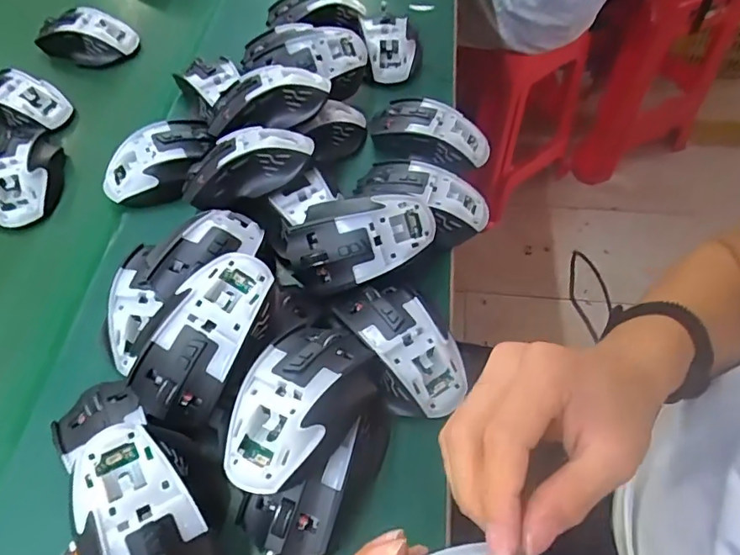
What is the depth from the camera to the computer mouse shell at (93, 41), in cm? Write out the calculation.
Edge pixels: (44, 21), (135, 54)
Physical size parallel to the image plane ≈ 11.7 cm
Size in the image = √((135 − 44)² + (54 − 21)²) = 97 px
Focal length ≈ 520 px
Depth = focal length × physical size / size in the image = 520 × 11.7 / 97 = 62.7 cm
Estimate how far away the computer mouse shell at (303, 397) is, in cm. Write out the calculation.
Edge pixels: (350, 332), (232, 484)
Physical size parallel to the image plane ≈ 12.0 cm
Size in the image = √((350 − 232)² + (484 − 332)²) = 192 px
Depth = focal length × physical size / size in the image = 520 × 12.0 / 192 = 32.5 cm
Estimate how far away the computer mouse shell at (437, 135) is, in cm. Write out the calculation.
Edge pixels: (370, 120), (490, 149)
Physical size parallel to the image plane ≈ 11.7 cm
Size in the image = √((490 − 370)² + (149 − 120)²) = 123 px
Depth = focal length × physical size / size in the image = 520 × 11.7 / 123 = 49.5 cm
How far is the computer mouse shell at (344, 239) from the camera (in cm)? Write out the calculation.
Edge pixels: (284, 262), (432, 212)
Physical size parallel to the image plane ≈ 12.1 cm
Size in the image = √((432 − 284)² + (262 − 212)²) = 156 px
Depth = focal length × physical size / size in the image = 520 × 12.1 / 156 = 40.3 cm
